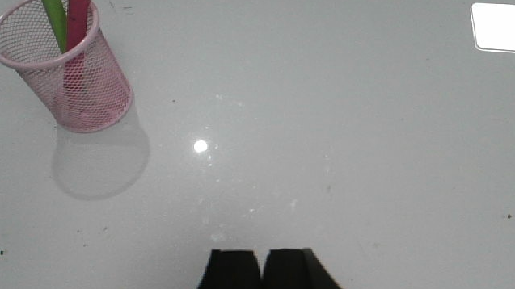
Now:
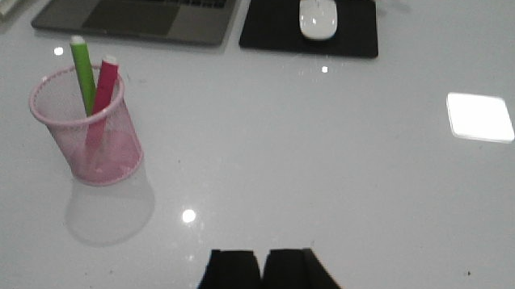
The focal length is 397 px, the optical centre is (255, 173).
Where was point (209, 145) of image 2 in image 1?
[207, 81]
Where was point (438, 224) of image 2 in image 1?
[470, 163]
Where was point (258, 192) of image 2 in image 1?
[264, 134]
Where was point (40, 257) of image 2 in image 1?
[28, 214]
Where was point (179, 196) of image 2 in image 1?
[175, 141]
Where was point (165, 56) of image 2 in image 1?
out of view
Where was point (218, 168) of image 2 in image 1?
[218, 107]
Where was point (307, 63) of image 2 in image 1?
out of view
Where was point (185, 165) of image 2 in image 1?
[181, 106]
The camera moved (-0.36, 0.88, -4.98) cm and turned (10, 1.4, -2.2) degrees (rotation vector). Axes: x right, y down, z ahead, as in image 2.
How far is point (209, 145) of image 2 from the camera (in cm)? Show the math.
In image 1: (207, 81)
Lens distortion: small
With the camera's turn undone = (207, 81) rotated by (-10, -1.4, 2.2) degrees = (201, 150)
Shift in x = 201 - 209 = -8 px, too small to triangulate
Depth by eye ≈ 48.7 cm
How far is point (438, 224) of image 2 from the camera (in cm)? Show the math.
In image 1: (470, 163)
Lens distortion: small
With the camera's turn undone = (470, 163) rotated by (-10, -1.4, 2.2) degrees = (459, 241)
Shift in x = 459 - 438 = 21 px
Pixels from centre = 459 - 255 = 204 px
Depth = (focal length × move right - pixels from centre × move ahead) / shift = (397 × (-0.36) - 204 × (-4.98)) / 21 = (-142.92 - (-1015.92)) / 21 = 873 / 21 = 41.6 cm
